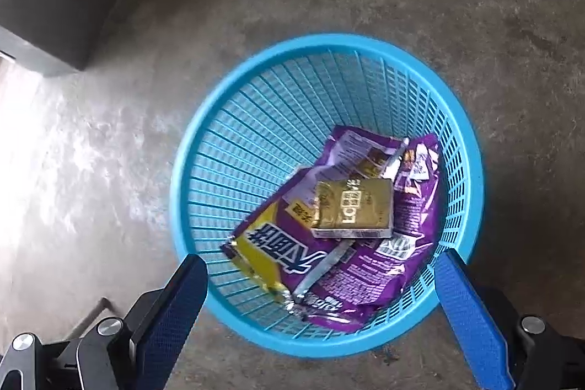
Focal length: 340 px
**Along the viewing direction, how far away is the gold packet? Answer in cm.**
Around 29.9 cm.

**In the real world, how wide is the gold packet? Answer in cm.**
Around 7.0 cm.

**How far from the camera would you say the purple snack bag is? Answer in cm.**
Around 30.8 cm.

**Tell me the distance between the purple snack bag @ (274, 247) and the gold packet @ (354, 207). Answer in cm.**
Around 8.3 cm.

